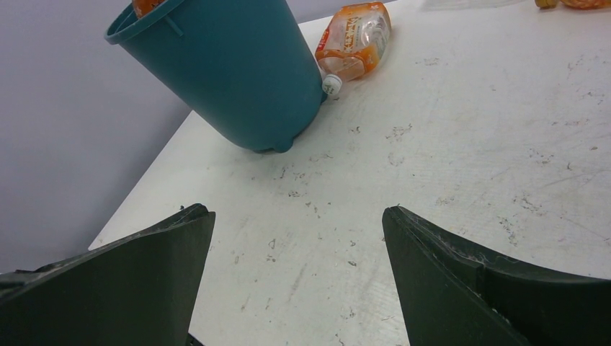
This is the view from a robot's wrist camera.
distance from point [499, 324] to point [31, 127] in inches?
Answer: 31.4 in or so.
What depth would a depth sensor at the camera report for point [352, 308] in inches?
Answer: 12.6 in.
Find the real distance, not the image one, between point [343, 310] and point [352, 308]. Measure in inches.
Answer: It's about 0.4 in.
